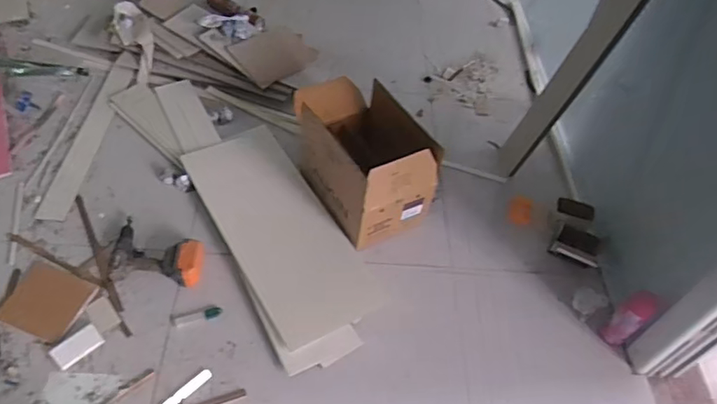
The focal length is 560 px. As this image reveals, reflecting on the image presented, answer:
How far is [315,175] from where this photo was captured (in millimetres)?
1562

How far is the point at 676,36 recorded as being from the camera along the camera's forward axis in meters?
1.263

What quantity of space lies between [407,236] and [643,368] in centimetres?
65.1

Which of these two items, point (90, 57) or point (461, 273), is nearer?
point (461, 273)

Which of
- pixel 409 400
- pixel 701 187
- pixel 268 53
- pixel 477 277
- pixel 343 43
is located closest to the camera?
pixel 701 187

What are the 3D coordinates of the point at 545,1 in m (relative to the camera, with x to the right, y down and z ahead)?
(0.635, -0.685, 1.932)

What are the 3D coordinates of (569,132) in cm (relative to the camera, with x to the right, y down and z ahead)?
(60.1, -19.7, 162.3)

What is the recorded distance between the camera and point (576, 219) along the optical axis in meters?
1.550

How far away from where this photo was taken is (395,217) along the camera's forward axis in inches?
58.87

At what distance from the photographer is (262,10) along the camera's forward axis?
210.7 centimetres

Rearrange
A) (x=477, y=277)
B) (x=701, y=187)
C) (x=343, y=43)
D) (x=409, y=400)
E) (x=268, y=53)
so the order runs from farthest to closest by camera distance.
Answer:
(x=343, y=43) > (x=268, y=53) > (x=477, y=277) > (x=409, y=400) > (x=701, y=187)

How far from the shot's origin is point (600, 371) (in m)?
1.354

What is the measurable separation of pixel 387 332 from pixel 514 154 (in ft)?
2.124

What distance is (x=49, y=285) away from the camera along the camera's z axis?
1405 mm

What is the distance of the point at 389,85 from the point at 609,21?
28.58 inches

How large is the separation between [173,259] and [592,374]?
3.525 ft

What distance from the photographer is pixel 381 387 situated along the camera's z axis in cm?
135.3

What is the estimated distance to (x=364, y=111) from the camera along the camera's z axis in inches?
60.59

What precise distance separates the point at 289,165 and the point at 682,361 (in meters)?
1.113

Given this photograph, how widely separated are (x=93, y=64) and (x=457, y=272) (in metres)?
1.312

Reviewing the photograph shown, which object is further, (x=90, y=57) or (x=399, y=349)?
(x=90, y=57)

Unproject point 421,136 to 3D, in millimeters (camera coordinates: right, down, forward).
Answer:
(156, -163, 1390)

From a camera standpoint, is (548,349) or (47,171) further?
(47,171)
